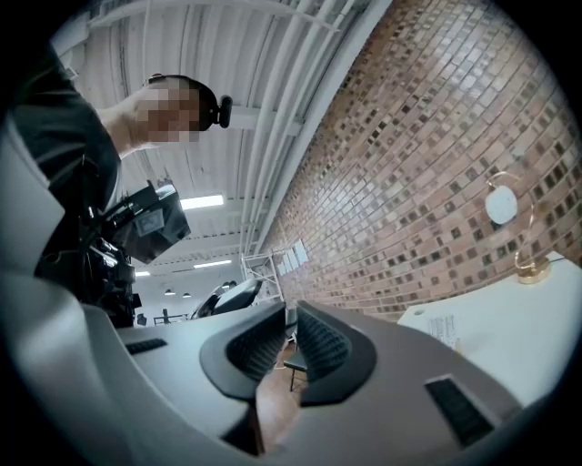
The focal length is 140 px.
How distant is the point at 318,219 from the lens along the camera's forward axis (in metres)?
1.331

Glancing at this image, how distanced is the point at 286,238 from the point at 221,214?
134.3 cm

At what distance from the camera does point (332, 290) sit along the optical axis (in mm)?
1253

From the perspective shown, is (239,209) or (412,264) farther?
(239,209)

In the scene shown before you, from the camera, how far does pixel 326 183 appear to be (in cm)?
116.1

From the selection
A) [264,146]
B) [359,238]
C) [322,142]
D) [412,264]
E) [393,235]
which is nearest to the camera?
[412,264]

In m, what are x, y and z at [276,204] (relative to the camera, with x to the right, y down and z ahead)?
(-0.229, -0.462, 2.239)

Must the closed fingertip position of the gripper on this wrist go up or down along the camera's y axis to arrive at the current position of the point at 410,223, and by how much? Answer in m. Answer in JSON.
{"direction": "up", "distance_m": 0.101}

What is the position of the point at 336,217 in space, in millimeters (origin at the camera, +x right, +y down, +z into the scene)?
(379, -120, 1120)

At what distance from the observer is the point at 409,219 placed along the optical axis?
60.4 centimetres

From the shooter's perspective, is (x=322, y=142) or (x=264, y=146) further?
(x=264, y=146)

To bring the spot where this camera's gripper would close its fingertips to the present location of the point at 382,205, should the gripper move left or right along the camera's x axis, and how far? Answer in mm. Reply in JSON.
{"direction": "right", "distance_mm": 565}

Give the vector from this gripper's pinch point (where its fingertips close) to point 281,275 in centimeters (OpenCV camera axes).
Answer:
(-16.3, 73.5, 234.8)

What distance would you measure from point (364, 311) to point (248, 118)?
2.068m

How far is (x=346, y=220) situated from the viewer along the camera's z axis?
3.362ft

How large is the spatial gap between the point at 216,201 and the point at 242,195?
0.912 m

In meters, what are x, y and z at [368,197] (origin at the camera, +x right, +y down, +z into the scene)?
(0.511, -0.231, 0.820)

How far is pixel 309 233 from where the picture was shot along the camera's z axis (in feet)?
4.925

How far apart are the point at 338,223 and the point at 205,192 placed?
7.176ft

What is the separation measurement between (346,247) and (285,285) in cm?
165.5

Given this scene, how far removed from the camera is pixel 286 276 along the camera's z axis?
2222mm

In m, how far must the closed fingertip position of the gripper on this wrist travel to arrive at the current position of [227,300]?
0.090

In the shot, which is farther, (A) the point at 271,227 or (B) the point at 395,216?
(A) the point at 271,227

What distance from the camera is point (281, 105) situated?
0.968 meters

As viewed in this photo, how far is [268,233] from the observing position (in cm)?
282.2

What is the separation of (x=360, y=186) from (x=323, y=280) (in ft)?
3.184

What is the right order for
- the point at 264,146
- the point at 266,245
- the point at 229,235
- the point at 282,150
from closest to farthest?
the point at 264,146 → the point at 282,150 → the point at 266,245 → the point at 229,235
